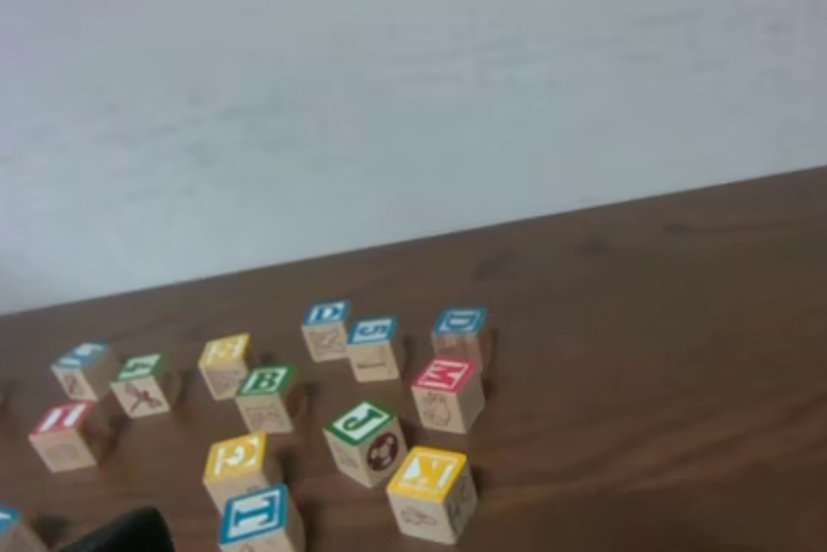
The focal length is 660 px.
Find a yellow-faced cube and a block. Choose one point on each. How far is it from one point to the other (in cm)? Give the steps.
Yellow-faced cube: pixel (243, 471), depth ≈ 33.2 cm
Block: pixel (432, 487), depth ≈ 30.0 cm
Gap across the image ≈ 9.8 cm
Depth gap = 33.2 - 30.0 = 3.2 cm
Distance = sqrt(gap across the image^2 + depth gap^2) = sqrt(9.8^2 + 3.2^2) = 10.3 cm
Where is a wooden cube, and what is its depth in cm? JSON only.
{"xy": [261, 534], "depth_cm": 29.3}
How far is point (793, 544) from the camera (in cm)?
27.9
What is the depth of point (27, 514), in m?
0.377
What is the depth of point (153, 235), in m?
0.606
